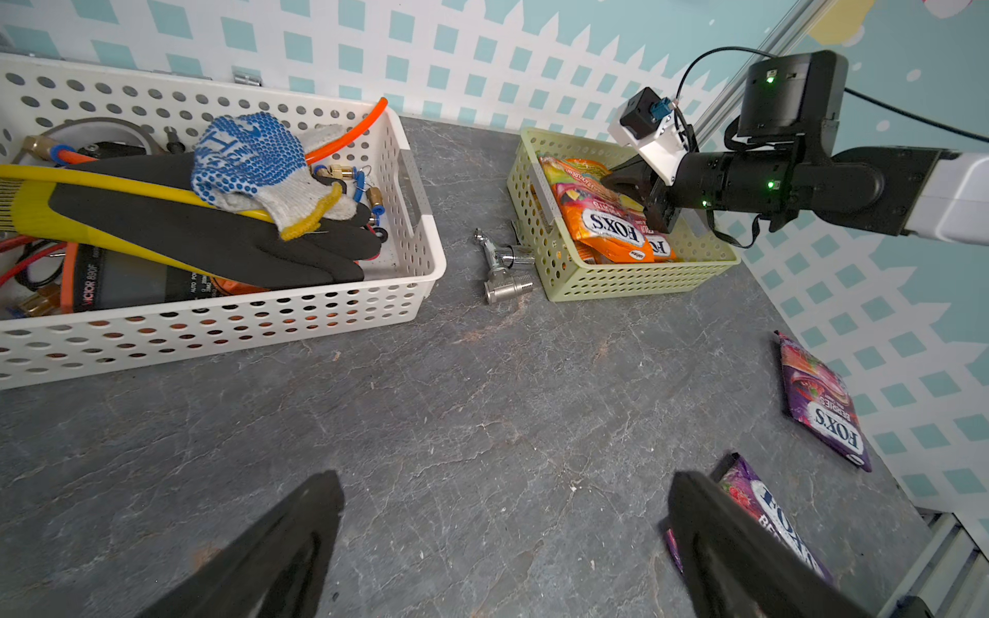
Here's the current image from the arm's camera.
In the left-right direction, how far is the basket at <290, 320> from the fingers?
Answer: 15.9 centimetres to the left
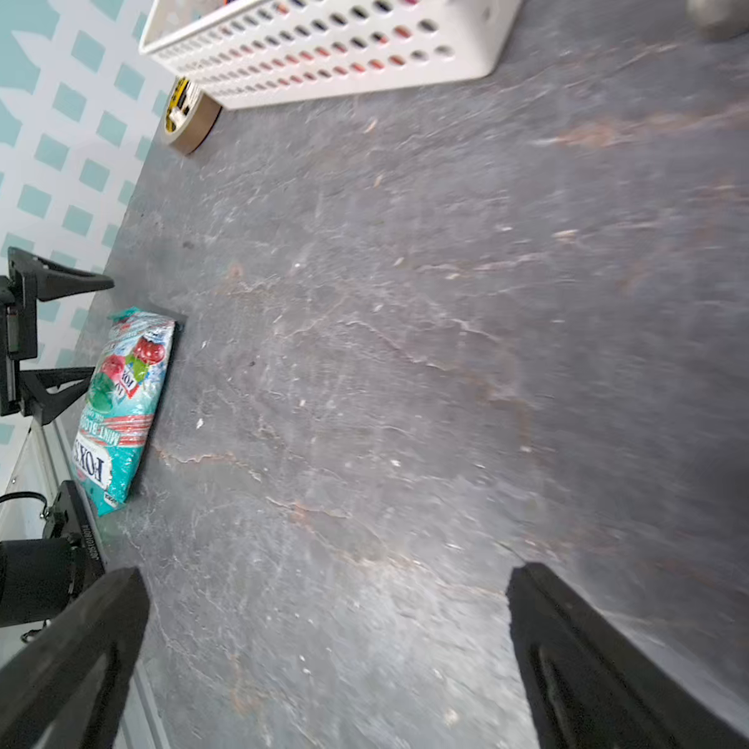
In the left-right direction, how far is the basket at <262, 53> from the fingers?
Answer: 4.3 centimetres to the left
